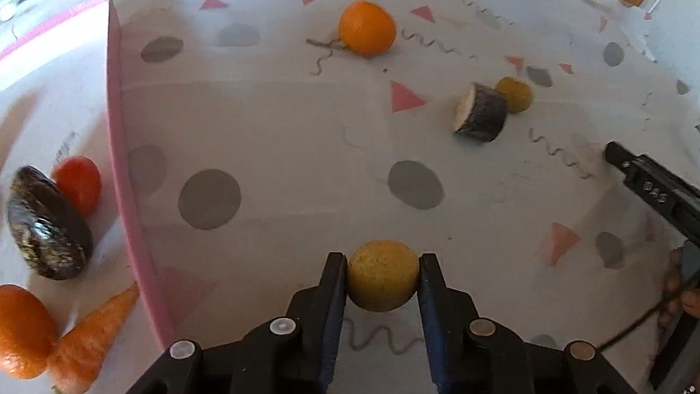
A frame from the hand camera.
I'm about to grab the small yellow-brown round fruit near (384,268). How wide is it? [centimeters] 2.3 cm.
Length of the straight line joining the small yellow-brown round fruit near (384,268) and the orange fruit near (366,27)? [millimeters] 154 mm.
